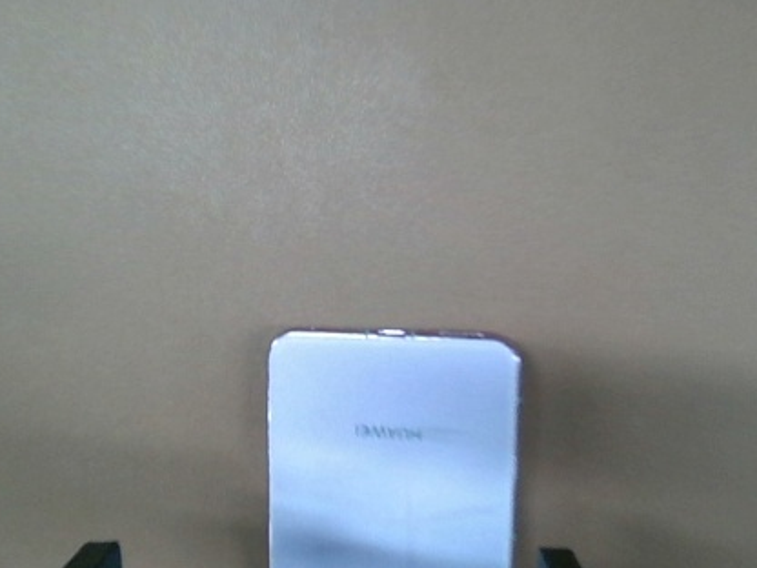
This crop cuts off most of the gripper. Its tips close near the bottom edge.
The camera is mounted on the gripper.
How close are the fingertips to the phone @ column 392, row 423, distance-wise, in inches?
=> 2.0 inches
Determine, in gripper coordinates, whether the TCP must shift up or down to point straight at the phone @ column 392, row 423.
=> up
